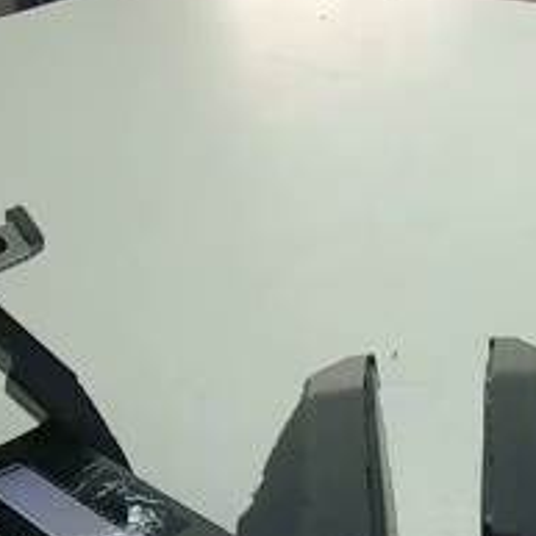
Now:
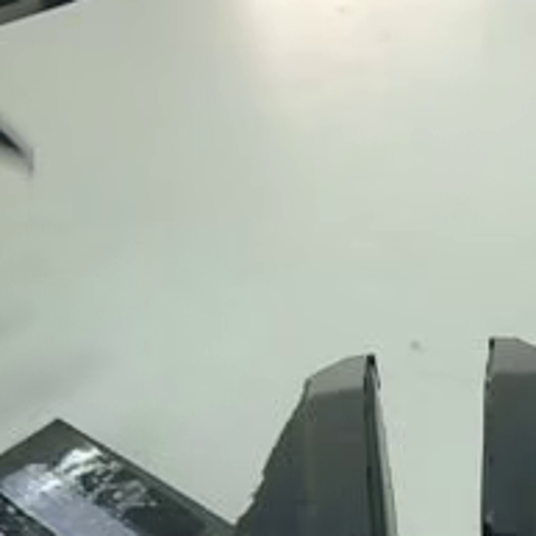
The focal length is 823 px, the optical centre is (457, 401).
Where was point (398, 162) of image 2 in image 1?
[378, 170]
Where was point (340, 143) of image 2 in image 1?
[320, 149]
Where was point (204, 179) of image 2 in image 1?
[184, 183]
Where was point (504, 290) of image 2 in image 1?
[483, 298]
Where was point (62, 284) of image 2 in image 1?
[41, 286]
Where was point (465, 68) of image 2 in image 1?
[445, 77]
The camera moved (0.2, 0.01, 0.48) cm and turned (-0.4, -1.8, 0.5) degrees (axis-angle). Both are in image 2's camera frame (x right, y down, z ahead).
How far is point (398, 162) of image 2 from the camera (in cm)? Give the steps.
In image 1: (378, 170)
Lens distortion: small
Without the rotation = (378, 170) rotated by (0.4, 1.8, -0.5) degrees = (402, 165)
Shift in x = 402 − 398 = 4 px, too small to triangulate
Depth ≈ 44.8 cm
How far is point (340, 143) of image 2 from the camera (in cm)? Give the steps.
In image 1: (320, 149)
Lens distortion: small
Without the rotation = (320, 149) rotated by (0.4, 1.8, -0.5) degrees = (344, 145)
Shift in x = 344 − 340 = 4 px, too small to triangulate
Depth ≈ 47.5 cm
